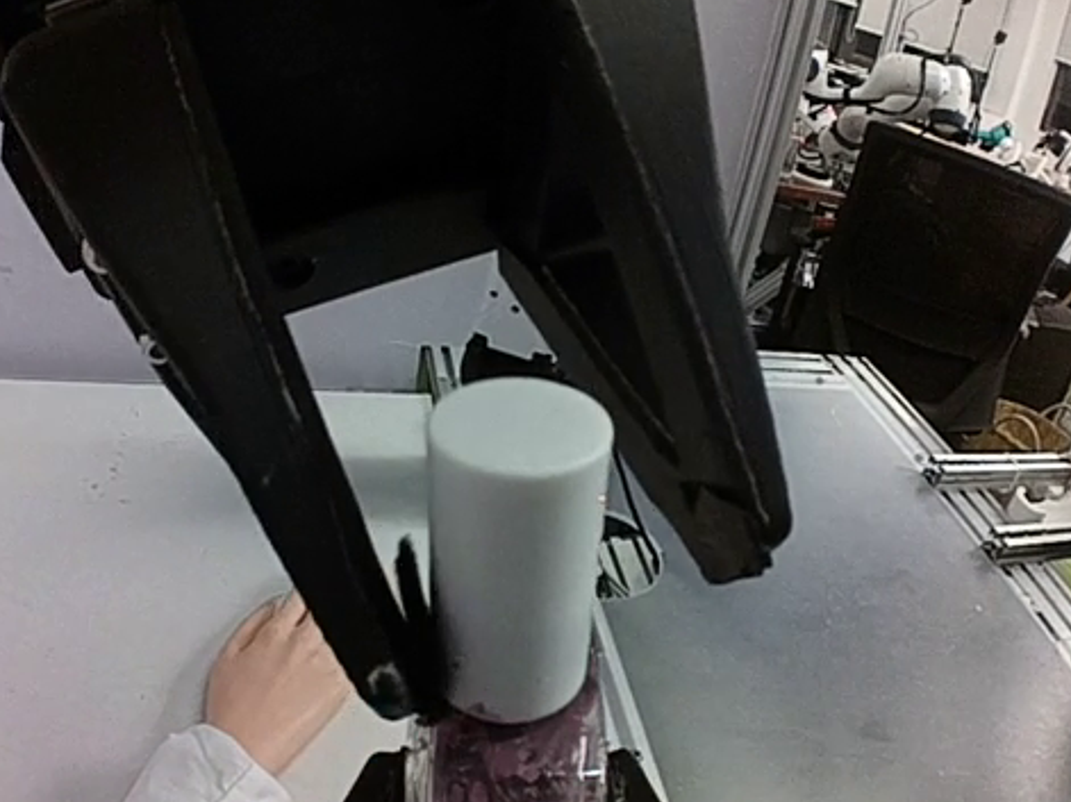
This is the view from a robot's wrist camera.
[INFO] the pale cylindrical cap @ (519, 446) distance to camera: 2.4 in
[INFO] estimated width of the pale cylindrical cap @ (519, 446): 0.6 in
